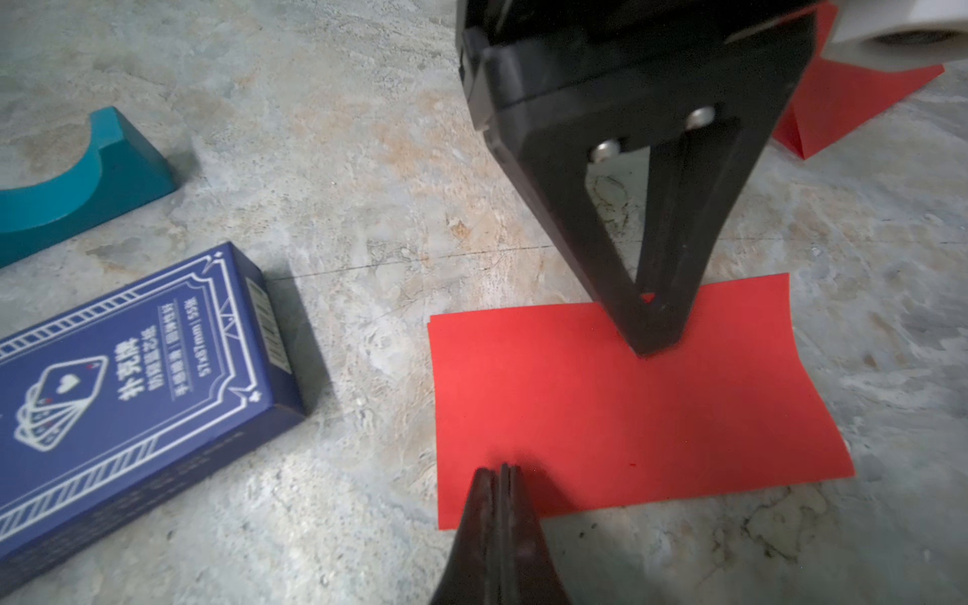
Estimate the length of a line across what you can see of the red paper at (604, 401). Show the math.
True span ≈ 12.2 cm
Edges: (436, 423), (808, 376)
Apparent span = √((808 - 436)² + (423 - 376)²) = 375 px
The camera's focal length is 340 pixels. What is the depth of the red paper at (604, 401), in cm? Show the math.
Distance = focal length · true span / apparent span = 340 · 12.2 / 375 = 11.1 cm
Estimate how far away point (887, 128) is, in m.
0.170
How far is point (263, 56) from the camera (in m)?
0.197
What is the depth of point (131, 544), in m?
0.092
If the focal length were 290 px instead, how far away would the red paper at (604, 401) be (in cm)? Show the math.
Distance = focal length · true span / apparent span = 290 · 12.2 / 375 = 9.4 cm
